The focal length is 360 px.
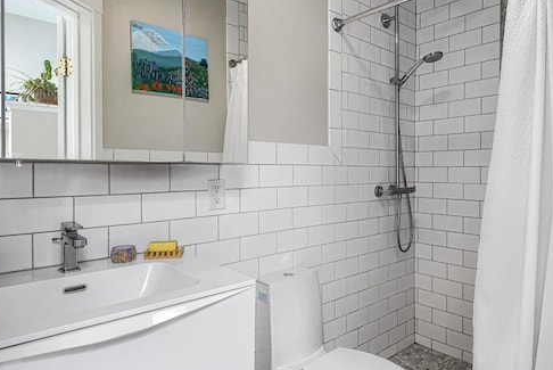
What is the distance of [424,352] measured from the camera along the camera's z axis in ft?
8.05

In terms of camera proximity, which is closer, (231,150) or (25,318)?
(25,318)

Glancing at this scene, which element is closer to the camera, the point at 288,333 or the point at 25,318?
the point at 25,318

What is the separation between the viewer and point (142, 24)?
4.08 ft

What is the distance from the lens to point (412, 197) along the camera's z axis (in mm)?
2514

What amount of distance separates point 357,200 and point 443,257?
79cm

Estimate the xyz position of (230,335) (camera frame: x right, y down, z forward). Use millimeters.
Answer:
(-124, 419, 1053)

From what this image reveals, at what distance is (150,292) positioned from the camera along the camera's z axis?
47.1 inches

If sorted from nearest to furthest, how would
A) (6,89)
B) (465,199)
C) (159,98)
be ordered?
(6,89), (159,98), (465,199)

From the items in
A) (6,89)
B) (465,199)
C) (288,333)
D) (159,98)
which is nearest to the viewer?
(6,89)

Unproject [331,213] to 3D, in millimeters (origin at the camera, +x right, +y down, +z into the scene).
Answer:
(314, 157, 2010)

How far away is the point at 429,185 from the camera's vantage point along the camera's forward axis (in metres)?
2.45

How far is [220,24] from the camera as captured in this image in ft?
4.78

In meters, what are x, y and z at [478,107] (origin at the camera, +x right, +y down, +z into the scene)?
(1.29, -0.49, 2.18)

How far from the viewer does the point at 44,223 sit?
1.18 meters

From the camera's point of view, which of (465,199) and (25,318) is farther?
(465,199)

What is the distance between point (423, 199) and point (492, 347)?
1300 mm

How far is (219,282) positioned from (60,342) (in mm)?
380

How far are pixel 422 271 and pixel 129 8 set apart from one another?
2.33 m

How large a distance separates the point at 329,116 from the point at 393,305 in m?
1.34

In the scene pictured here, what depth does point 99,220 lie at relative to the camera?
4.19ft

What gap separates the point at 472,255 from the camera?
7.29 feet

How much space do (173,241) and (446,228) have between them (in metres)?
1.82
